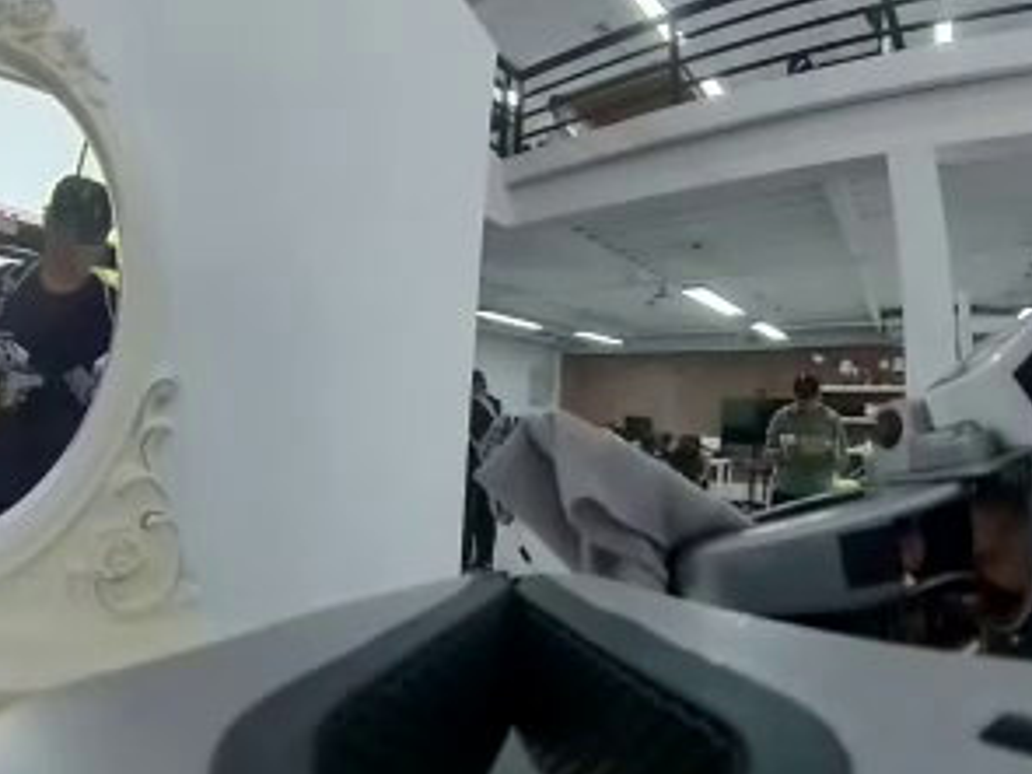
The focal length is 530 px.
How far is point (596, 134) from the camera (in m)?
3.08
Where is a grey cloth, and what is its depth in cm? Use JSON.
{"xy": [610, 509], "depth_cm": 17.7}
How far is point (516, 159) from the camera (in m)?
3.51
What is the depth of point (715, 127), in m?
2.57
